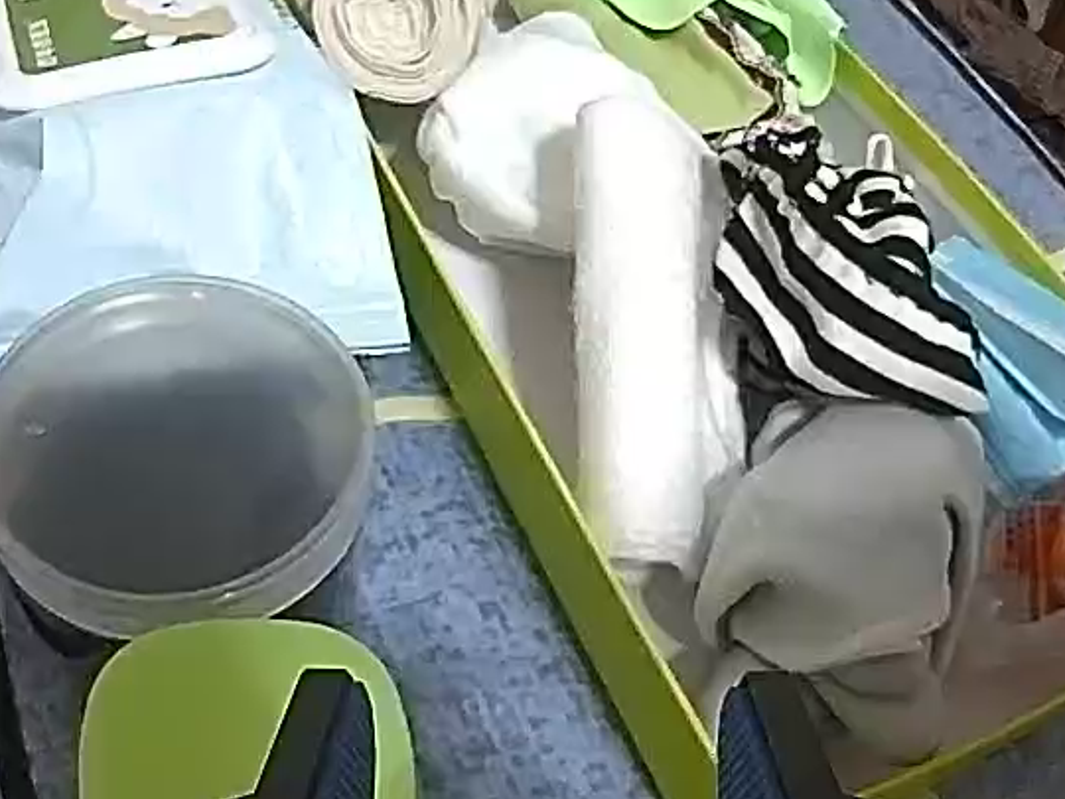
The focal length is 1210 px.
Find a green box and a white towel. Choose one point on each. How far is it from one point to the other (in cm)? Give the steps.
Green box: pixel (645, 699), depth ≈ 21.8 cm
White towel: pixel (657, 397), depth ≈ 24.3 cm
Difference in the image plane ≈ 5.6 cm
Depth difference = 24.3 − 21.8 = 2.5 cm
Distance = √(difference in the image plane² + depth difference²) = √(5.6² + 2.5²) = 6.1 cm
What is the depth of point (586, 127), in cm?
26.0
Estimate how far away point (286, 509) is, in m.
0.191
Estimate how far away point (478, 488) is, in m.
0.267
